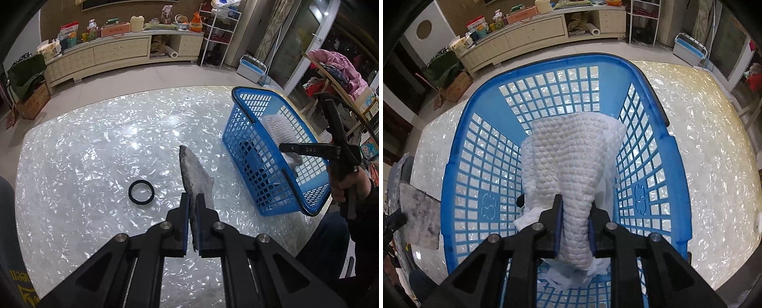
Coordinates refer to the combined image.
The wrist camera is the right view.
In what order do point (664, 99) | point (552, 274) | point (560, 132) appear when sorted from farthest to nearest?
point (664, 99)
point (552, 274)
point (560, 132)

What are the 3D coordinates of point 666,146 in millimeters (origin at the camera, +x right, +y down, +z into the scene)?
(54, -9, 72)

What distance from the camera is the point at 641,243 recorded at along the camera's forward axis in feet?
0.202

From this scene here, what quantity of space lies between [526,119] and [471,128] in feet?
0.258

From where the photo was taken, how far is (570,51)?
3.275 feet

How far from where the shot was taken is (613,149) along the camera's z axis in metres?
0.097

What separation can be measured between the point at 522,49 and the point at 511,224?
1.476 metres

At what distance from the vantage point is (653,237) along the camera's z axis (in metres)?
0.061

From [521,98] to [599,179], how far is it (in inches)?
5.08

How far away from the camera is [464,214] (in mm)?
100

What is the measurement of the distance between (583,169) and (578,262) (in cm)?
5.9

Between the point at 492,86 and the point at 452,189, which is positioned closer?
the point at 452,189

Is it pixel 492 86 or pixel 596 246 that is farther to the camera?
pixel 492 86

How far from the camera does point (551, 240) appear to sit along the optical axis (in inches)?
2.57

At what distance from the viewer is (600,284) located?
14.0 centimetres

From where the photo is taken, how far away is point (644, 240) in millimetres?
64

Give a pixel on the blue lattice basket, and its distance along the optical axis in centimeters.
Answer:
(454, 166), 9.6 centimeters

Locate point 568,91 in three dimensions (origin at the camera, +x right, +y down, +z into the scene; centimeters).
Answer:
(-0.5, -7.7, 14.7)
